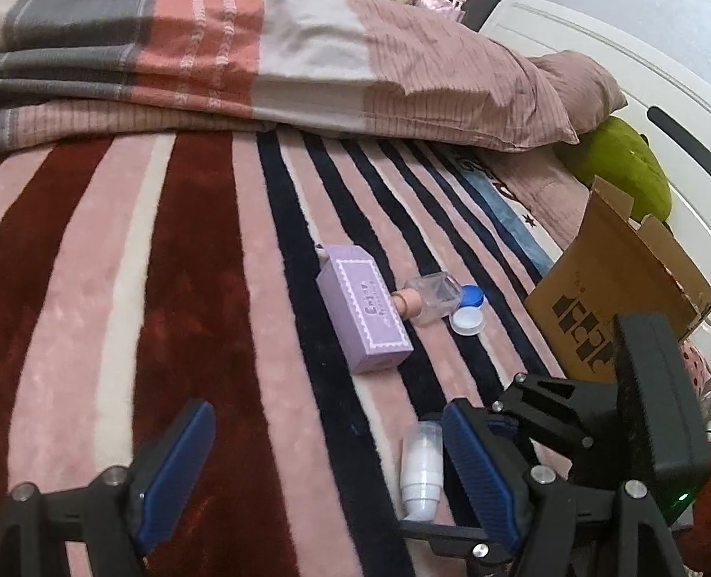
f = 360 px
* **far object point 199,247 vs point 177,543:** Point 199,247
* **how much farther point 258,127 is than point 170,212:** 164 mm
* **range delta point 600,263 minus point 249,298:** 49 mm
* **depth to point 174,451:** 80 mm
